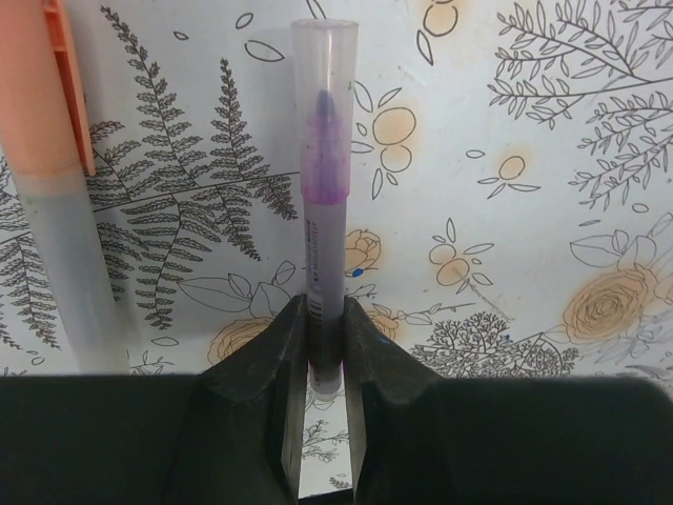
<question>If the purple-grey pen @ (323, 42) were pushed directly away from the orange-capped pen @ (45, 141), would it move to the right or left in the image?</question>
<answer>Right.</answer>
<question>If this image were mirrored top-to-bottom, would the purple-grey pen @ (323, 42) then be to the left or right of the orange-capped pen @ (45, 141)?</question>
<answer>Right.</answer>
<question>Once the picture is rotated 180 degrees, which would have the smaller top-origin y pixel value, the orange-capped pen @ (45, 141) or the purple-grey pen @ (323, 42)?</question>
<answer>The orange-capped pen.</answer>
